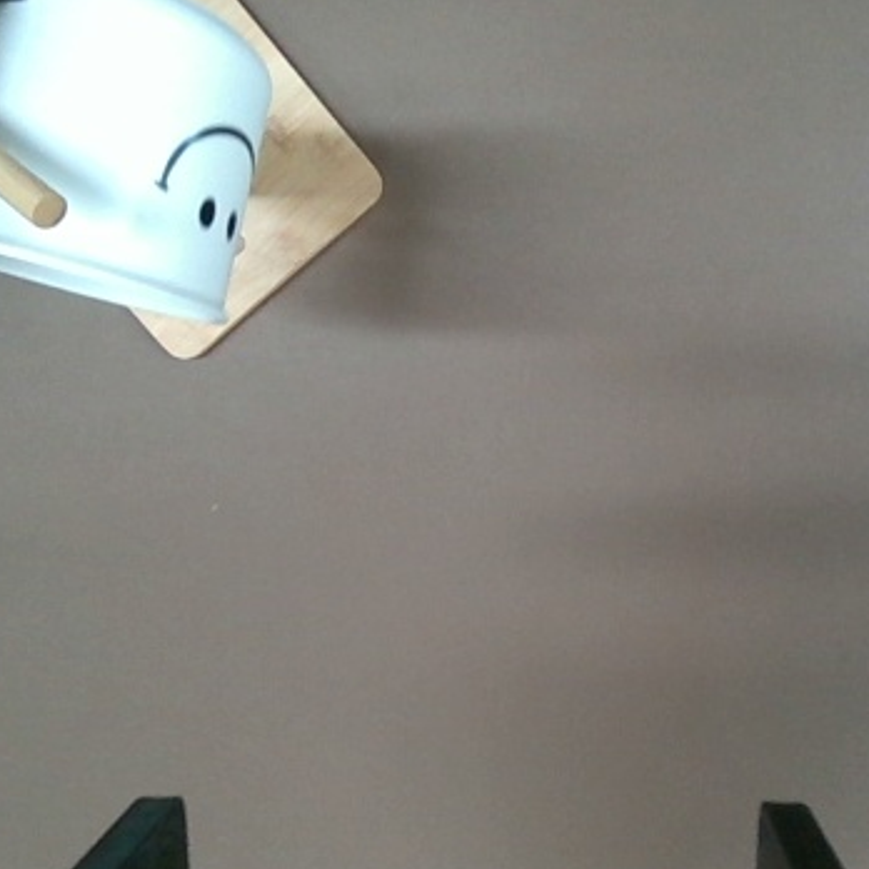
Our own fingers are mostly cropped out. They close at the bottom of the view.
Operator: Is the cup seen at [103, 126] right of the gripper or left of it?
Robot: I'd say left.
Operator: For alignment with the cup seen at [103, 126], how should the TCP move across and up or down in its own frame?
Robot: It's 11.1cm left and 15.4cm up in the gripper's frame.
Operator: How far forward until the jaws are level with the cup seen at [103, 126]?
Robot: It's 11.8cm.
